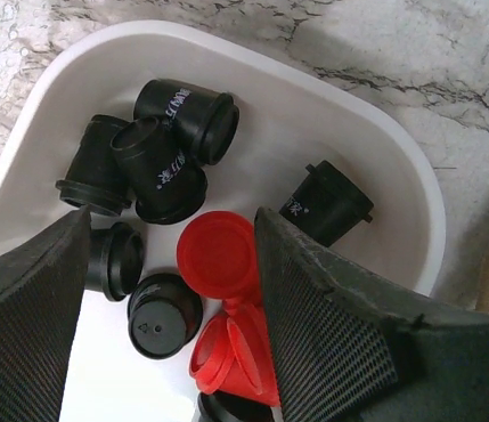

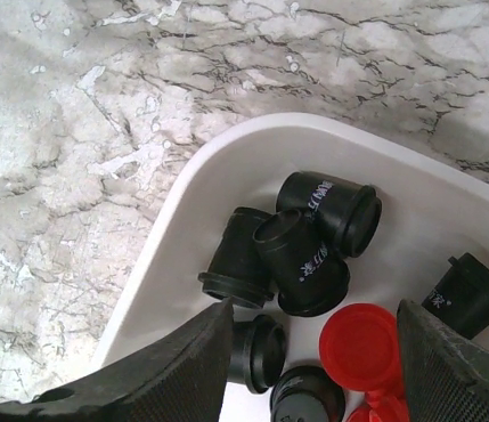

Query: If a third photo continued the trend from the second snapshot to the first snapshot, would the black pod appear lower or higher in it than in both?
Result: higher
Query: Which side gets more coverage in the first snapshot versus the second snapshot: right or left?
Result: right
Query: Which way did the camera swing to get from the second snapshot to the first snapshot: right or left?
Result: right
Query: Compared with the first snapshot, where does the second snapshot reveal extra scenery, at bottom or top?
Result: top
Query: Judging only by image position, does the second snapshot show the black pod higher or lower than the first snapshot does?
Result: lower
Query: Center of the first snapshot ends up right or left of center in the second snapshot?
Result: right
